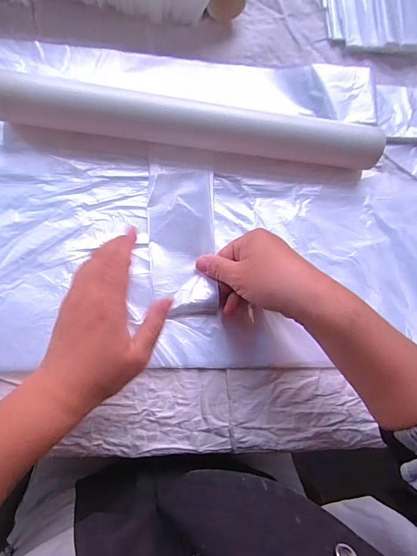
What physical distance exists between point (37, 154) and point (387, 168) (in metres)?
0.36

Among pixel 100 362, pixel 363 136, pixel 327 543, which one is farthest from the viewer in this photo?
pixel 363 136

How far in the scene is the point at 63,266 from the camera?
0.32 meters

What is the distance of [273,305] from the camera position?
0.29m

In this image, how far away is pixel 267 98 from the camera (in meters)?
0.40

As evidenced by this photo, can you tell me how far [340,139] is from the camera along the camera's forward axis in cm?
38.5

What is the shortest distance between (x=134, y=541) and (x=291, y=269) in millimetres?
221

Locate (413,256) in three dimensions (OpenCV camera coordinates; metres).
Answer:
(0.213, -0.017, 0.403)

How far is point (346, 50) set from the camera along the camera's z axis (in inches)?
17.46

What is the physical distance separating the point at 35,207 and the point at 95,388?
18.2 cm

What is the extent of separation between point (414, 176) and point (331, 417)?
0.909 ft

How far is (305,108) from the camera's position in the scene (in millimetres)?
410

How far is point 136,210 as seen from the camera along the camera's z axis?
1.141 ft

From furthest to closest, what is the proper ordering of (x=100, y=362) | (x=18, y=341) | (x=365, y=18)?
(x=365, y=18), (x=18, y=341), (x=100, y=362)

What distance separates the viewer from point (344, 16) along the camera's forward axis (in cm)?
44.3

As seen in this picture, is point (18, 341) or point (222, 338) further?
point (222, 338)

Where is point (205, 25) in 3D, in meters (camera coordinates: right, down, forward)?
(-0.007, -0.256, 0.410)

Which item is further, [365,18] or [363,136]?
[365,18]

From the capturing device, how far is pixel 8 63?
0.34 meters

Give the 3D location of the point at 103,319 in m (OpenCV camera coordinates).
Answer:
(-0.076, 0.032, 0.248)

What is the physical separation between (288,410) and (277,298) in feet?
0.43

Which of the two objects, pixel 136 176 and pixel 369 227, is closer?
pixel 136 176

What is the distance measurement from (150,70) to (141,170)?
10.2cm
